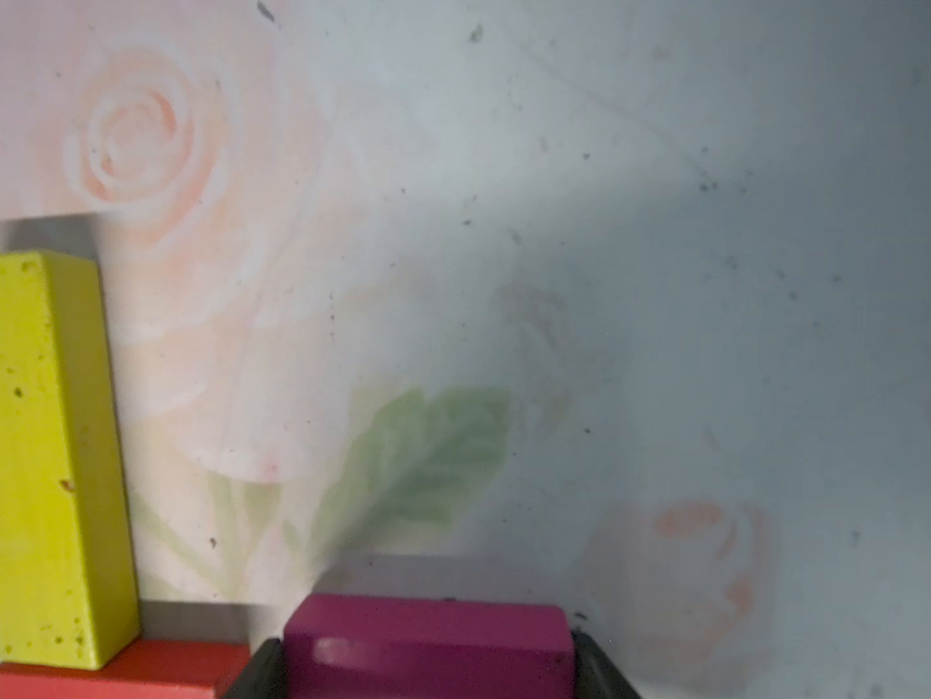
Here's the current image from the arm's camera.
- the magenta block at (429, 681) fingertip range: 0.009 m
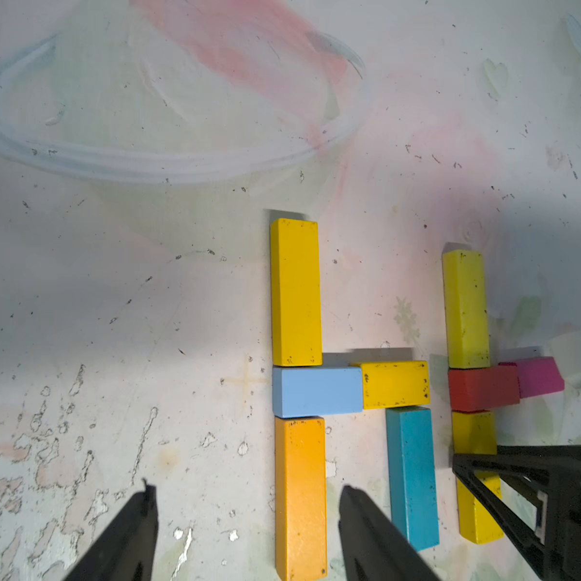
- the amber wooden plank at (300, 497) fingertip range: 0.124 m
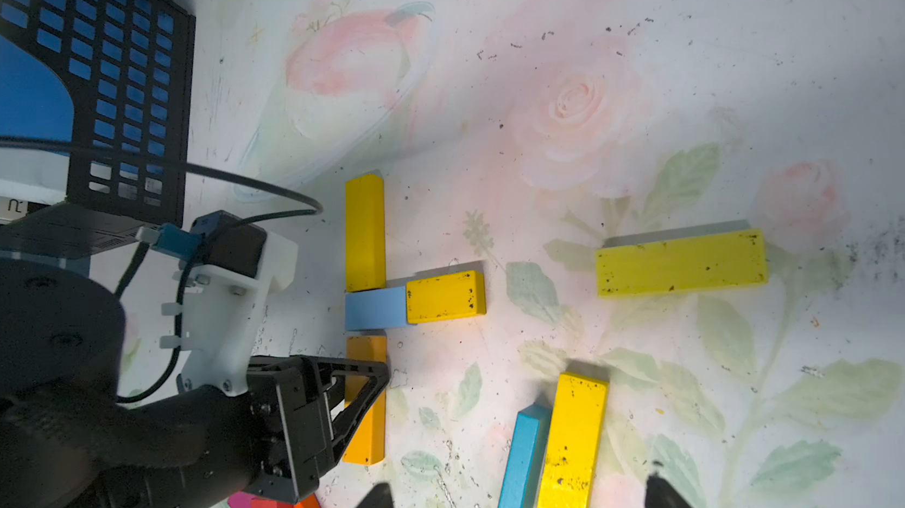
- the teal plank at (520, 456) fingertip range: 0.133 m
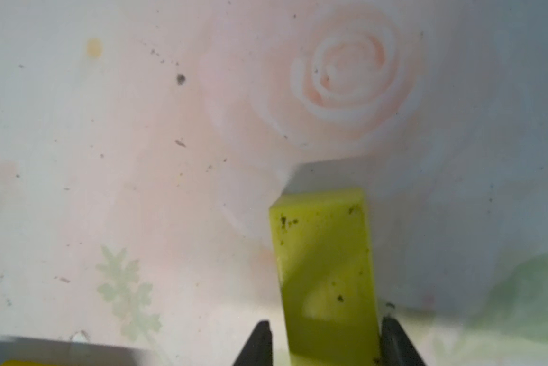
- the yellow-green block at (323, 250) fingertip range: 0.026 m
